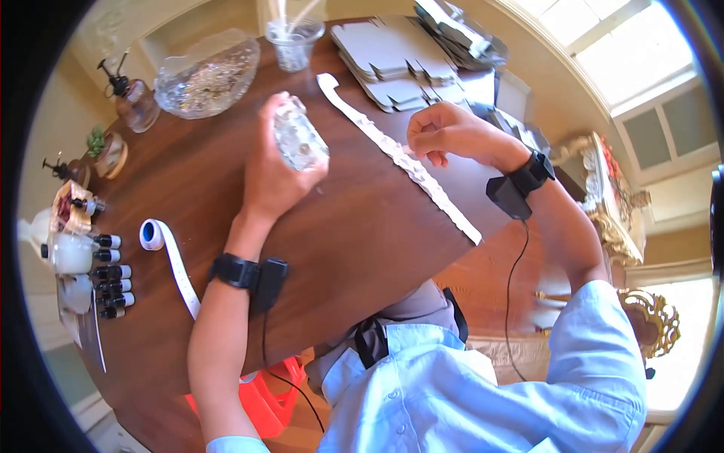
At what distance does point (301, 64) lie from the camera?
1.087 feet

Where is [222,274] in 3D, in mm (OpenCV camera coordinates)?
(-181, 61, 231)

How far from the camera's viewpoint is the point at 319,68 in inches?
13.93

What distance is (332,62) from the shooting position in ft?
1.181

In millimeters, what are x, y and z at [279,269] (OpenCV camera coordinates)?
(-115, 56, 264)

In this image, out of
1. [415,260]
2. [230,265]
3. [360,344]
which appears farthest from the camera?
[360,344]

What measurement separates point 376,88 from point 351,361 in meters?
0.505

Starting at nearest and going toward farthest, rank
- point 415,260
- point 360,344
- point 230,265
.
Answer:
point 230,265 → point 415,260 → point 360,344

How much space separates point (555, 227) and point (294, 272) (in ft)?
1.225

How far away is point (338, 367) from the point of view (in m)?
0.382

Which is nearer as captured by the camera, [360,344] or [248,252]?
[248,252]

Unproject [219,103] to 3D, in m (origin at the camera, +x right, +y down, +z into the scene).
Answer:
(-0.233, -0.183, 0.260)

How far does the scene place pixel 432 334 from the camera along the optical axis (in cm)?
41.6

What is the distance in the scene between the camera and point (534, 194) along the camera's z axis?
0.242m

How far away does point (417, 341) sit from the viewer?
400 millimetres

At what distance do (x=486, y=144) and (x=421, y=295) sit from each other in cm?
32.9

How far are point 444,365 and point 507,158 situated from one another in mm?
306

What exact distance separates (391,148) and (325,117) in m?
0.119

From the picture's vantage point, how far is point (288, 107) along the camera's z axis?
0.771 feet

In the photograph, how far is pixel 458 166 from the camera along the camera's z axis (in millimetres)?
1114

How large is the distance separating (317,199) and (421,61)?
408 mm
